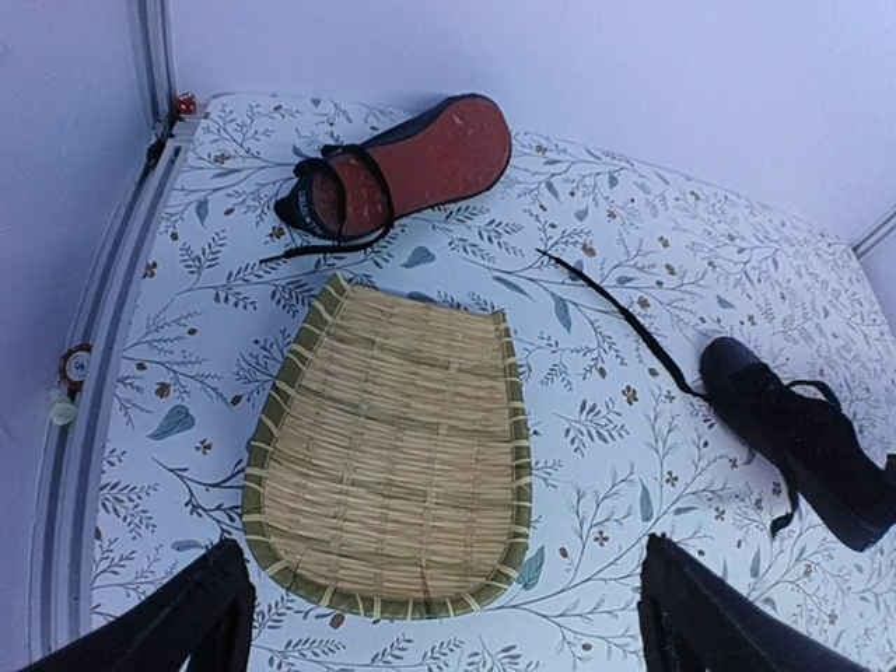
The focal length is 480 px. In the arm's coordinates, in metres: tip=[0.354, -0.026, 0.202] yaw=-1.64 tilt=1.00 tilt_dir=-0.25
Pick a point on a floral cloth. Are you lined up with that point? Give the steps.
Floral cloth: at (633, 455)
Spot straight below the gripper: (360, 577)
Offset right in the picture ≈ 0.209 m
Offset up in the picture ≈ 0.089 m
Picture right, in the arm's axes = (cos(yaw), sin(yaw)) = (cos(-1.64), sin(-1.64)) = (-0.069, -0.998)
Picture up, in the arm's axes = (-sin(yaw), cos(yaw)) = (0.998, -0.069)
Move = offset right · picture right + offset up · picture up = 0.209 · (-0.069, -0.998) + 0.089 · (0.998, -0.069) = (0.074, -0.215) m
New position = tip + move = (0.354, -0.026) + (0.074, -0.215) = (0.428, -0.241) m
Distance to move = √(0.074² + (-0.215)²) = 0.227 m
Lined up (within 0.02 m)? 0.227 ≥ 0.02, so no
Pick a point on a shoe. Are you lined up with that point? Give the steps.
Shoe: at (443, 157)
Spot straight below the gripper: (360, 577)
Offset right in the picture ≈ 0.039 m
Offset up in the picture ≈ 0.313 m
Picture right, in the arm's axes = (cos(yaw), sin(yaw)) = (cos(-1.64), sin(-1.64)) = (-0.069, -0.998)
Picture up, in the arm's axes = (-sin(yaw), cos(yaw)) = (0.998, -0.069)
Move = offset right · picture right + offset up · picture up = 0.039 · (-0.069, -0.998) + 0.313 · (0.998, -0.069) = (0.310, -0.061) m
New position = tip + move = (0.354, -0.026) + (0.310, -0.061) = (0.664, -0.087) m
Distance to move = √(0.310² + (-0.061)²) = 0.316 m
Lined up (within 0.02 m)? 0.316 ≥ 0.02, so no
